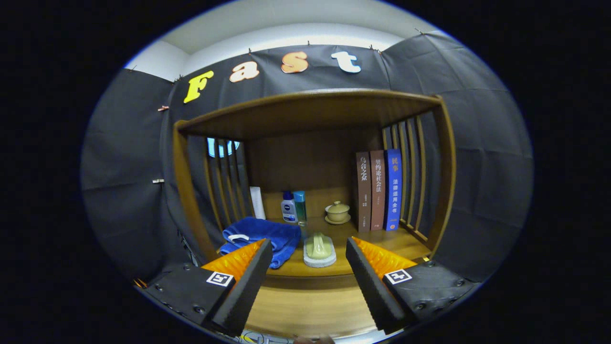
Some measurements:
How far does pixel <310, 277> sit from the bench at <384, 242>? Just about 21.6 cm.
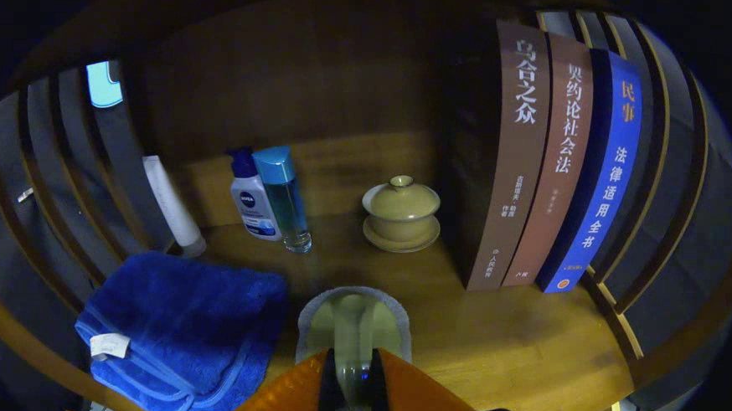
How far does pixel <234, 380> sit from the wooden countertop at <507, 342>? Just about 22.5 cm.
